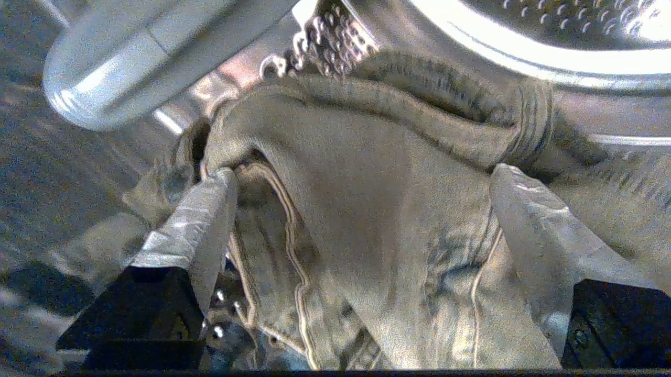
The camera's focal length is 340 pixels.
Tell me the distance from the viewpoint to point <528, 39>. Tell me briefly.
Estimated at 27.7 centimetres.

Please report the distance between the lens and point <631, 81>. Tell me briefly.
Estimated at 26.8 centimetres.

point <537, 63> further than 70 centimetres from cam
No

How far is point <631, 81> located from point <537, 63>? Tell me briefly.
I'd say 7.2 centimetres.

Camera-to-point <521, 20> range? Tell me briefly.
Roughly 27.6 centimetres.

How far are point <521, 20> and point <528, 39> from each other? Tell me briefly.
Looks like 1.6 centimetres.

